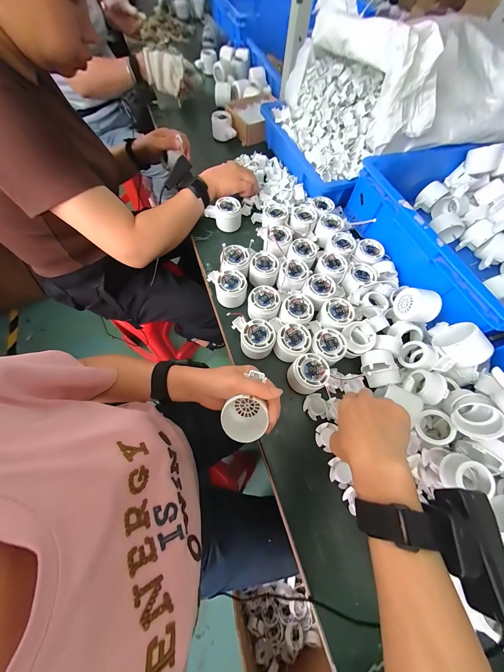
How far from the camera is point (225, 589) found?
42.3cm

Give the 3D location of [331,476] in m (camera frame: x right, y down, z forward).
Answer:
(0.117, 0.207, 0.328)

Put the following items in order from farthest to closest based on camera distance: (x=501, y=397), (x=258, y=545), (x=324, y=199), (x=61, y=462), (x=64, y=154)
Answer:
(x=324, y=199), (x=258, y=545), (x=64, y=154), (x=501, y=397), (x=61, y=462)

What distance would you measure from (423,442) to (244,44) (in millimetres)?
1421

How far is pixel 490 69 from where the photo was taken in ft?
1.478

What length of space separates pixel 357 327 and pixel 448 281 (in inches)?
6.43

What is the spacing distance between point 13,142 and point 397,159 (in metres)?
0.708

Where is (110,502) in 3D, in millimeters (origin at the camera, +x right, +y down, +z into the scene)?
(-112, 132, 177)

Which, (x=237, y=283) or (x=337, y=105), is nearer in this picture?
(x=237, y=283)

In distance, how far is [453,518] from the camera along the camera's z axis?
161mm

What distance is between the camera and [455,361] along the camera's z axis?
1.103 feet

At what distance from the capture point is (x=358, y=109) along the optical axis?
1.761 feet

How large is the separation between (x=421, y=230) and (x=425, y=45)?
320 mm

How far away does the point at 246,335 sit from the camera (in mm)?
370

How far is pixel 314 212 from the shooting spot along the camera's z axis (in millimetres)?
501

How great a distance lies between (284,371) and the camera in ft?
1.311

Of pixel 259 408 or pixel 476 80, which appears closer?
pixel 259 408

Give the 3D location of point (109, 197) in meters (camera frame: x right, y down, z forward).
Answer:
(-0.248, -0.240, 0.387)

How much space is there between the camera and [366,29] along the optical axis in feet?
1.339

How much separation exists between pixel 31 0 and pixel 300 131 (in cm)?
49.6

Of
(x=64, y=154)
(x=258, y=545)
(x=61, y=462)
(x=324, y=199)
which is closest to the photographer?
(x=61, y=462)

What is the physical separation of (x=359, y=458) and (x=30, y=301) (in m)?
1.573

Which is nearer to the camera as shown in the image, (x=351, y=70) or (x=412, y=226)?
(x=412, y=226)
